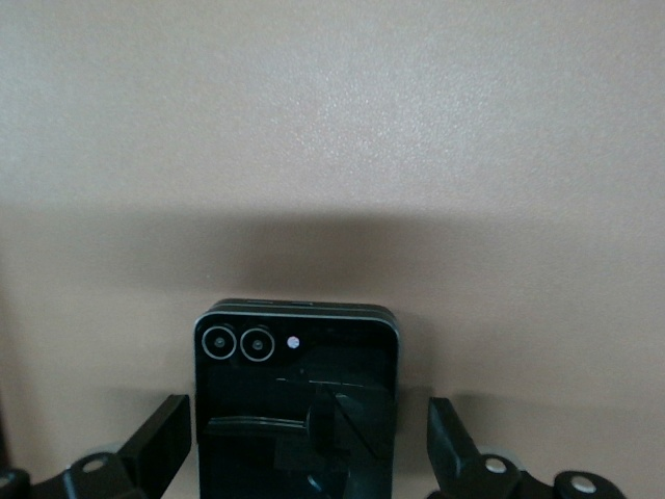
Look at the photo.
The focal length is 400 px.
Depth to the surface at (491,246), please. Give it in metres.
Answer: 0.141 m.
How far away from the viewer does the surface at (124,351) sit, in metres?
Answer: 0.155 m.
depth from camera for the flip phone at (295,400)
Give it in metres.
Answer: 0.138 m.
